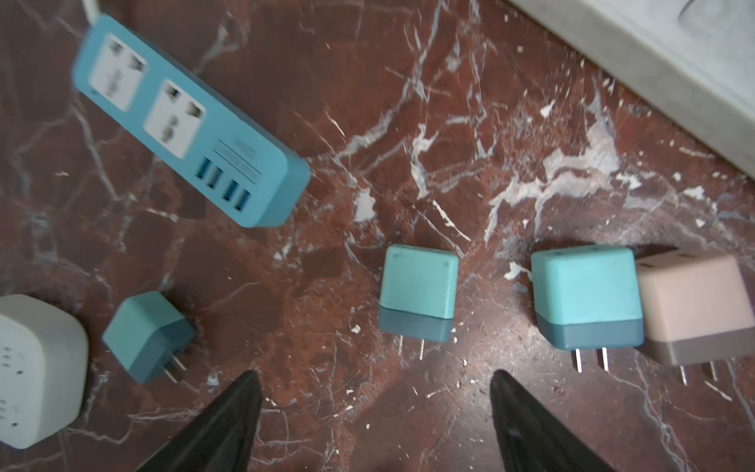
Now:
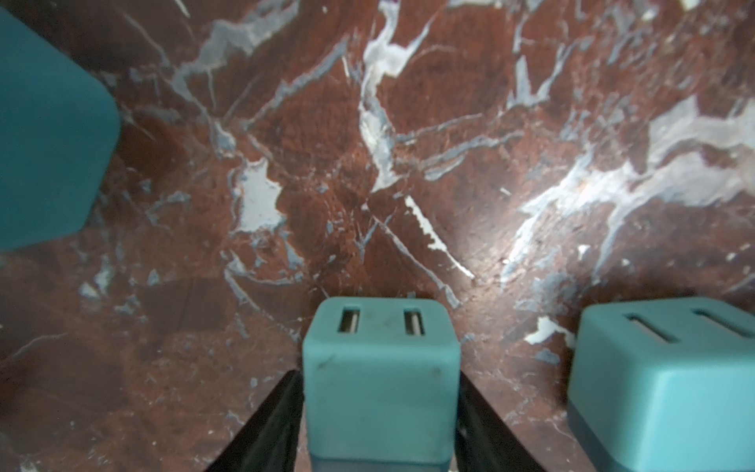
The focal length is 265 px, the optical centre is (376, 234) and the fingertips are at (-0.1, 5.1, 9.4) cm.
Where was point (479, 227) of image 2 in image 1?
[470, 214]
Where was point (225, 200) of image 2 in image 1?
[349, 207]
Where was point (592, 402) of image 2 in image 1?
[539, 299]
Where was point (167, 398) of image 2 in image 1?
[303, 322]
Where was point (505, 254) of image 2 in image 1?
[485, 227]
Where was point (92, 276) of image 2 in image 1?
[281, 248]
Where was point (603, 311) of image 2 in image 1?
[541, 252]
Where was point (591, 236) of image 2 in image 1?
[528, 215]
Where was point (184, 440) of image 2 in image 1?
[307, 354]
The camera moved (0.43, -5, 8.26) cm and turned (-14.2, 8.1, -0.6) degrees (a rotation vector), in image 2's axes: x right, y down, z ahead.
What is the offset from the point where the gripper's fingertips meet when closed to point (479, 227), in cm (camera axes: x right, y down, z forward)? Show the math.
Match in image 1: (470, 214)
Lens distortion: small
With the camera's turn undone = (470, 214) rotated by (14.2, -8.1, 0.6) degrees = (434, 148)
Shift in y = 148 - 227 = -79 px
Pixels from centre = 148 - 234 = -86 px
Depth = (focal length * move down - pixels from centre * move ahead) / shift = (265 * (-5) - (-86) * 8.26) / (-79) = (-1325 - (-710.36)) / (-79) = -614.64 / (-79) = 7.8 cm
Right of the camera = (x - centre x) * depth / focal length = (479 - 376) * 7.8 / 265 = 3.0 cm
Down from the camera = (y - centre y) * depth / focal length = (227 - 234) * 7.8 / 265 = -0.2 cm
Offset = (right, down, depth) - fingertips = (3.0, -0.2, 7.8) - (-0.1, 5.1, 9.4) = (3.1, -5.3, -1.6) cm
Would the fingertips close on that exact spot? no
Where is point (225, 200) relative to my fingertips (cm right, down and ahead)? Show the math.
Match in image 1: (349, 207)
Lens distortion: small
With the camera's turn undone = (349, 207) rotated by (14.2, -8.1, 0.6) degrees = (308, 135)
Shift in x = 308 - 225 = 83 px
Pixels from centre = 308 - 376 = -68 px
Depth = (focal length * move right - pixels from centre * move ahead) / shift = (265 * 0.43 - (-68) * 8.26) / 83 = (113.95 - (-561.68)) / 83 = 675.63 / 83 = 8.1 cm
Right of the camera = (x - centre x) * depth / focal length = (225 - 376) * 8.1 / 265 = -4.6 cm
Down from the camera = (y - centre y) * depth / focal length = (200 - 234) * 8.1 / 265 = -1.0 cm
Offset = (right, down, depth) - fingertips = (-4.6, -1.0, 8.1) - (-0.1, 5.1, 9.4) = (-4.5, -6.1, -1.3) cm
Would the fingertips close on that exact spot? no
